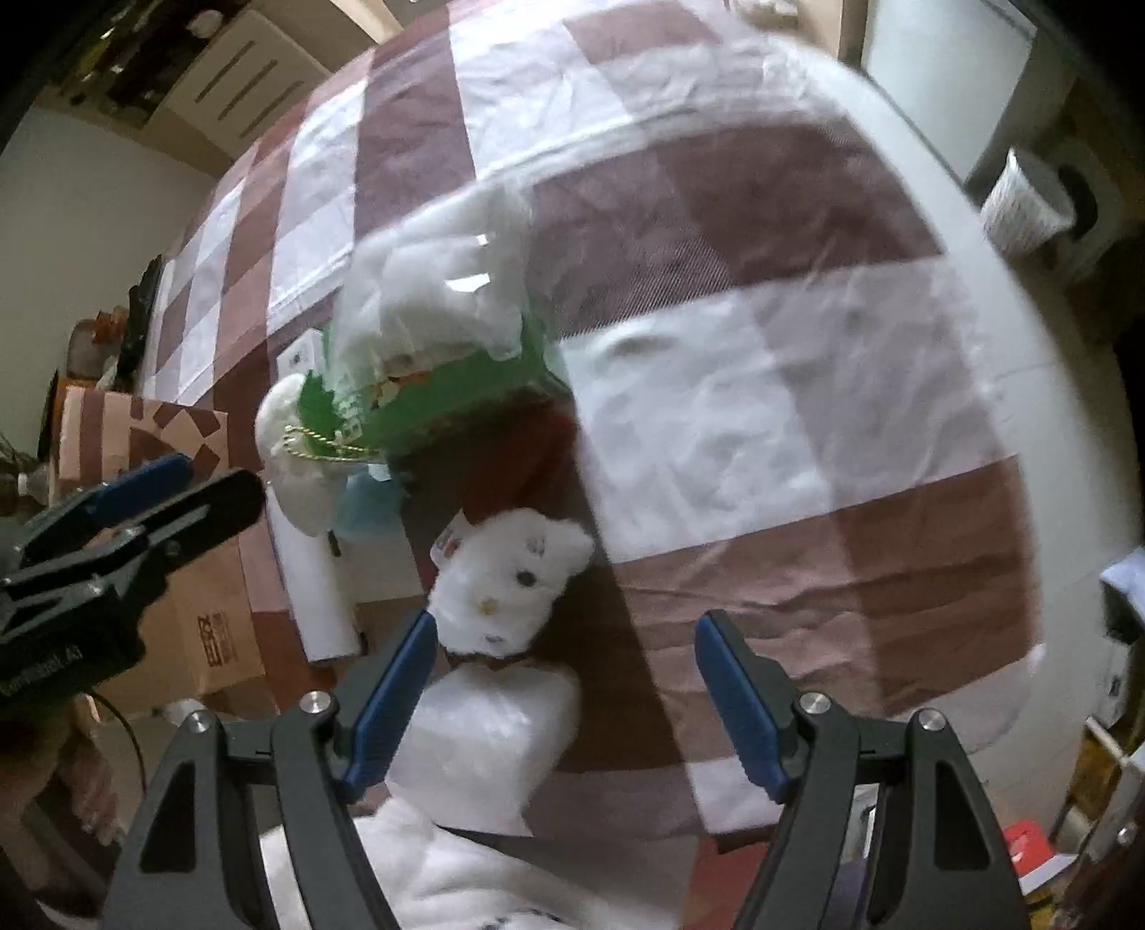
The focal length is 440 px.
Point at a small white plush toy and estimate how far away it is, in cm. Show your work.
Position in the image: (509, 580)
Endpoints: (457, 547), (550, 614)
Apparent span = sqrt((550 - 457)^2 + (614 - 547)^2) = 115 px
Physical span ≈ 4.6 cm
Depth = focal length * physical span / apparent span = 440 * 4.6 / 115 = 17.6 cm
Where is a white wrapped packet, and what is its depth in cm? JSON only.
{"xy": [487, 745], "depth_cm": 13.3}
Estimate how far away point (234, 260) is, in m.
0.320
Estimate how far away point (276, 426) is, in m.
0.163
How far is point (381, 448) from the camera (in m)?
0.202
